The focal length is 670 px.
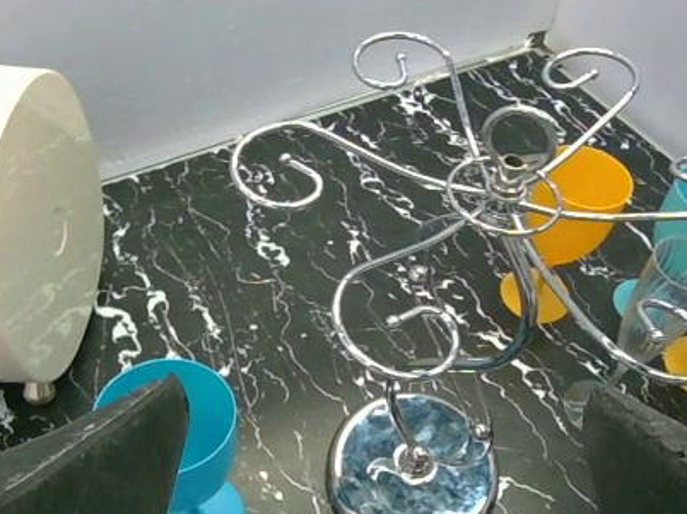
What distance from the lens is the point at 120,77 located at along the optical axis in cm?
73.2

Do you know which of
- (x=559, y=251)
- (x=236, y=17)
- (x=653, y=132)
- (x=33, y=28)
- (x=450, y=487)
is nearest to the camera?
(x=450, y=487)

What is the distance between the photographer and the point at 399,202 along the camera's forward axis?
776 mm

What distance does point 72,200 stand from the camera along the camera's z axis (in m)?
0.571

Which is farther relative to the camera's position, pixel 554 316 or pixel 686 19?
pixel 686 19

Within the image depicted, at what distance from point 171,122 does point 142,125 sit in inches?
1.31

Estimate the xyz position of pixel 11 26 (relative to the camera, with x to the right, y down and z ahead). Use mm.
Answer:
(-303, -210, 647)

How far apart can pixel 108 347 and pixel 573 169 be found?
0.457 m

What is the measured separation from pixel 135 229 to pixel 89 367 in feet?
0.565

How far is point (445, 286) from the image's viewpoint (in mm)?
695

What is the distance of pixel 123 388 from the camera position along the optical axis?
0.422 metres

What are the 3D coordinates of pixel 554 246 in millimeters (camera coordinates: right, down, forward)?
(191, -9, 597)

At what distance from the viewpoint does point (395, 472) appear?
531mm

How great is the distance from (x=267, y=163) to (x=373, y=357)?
0.967 ft

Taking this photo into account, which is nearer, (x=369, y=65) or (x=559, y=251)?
(x=559, y=251)

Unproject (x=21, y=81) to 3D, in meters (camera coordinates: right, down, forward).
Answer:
(-0.220, -0.120, 0.482)

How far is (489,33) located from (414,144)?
0.864 feet

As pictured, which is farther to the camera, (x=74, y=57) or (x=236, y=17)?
(x=236, y=17)

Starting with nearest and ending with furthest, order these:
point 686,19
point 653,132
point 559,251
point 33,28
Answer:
point 559,251, point 33,28, point 686,19, point 653,132

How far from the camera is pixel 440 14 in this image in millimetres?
913

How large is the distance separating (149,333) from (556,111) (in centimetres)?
61.2

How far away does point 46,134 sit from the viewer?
515 mm

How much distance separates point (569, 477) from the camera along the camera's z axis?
1.831ft
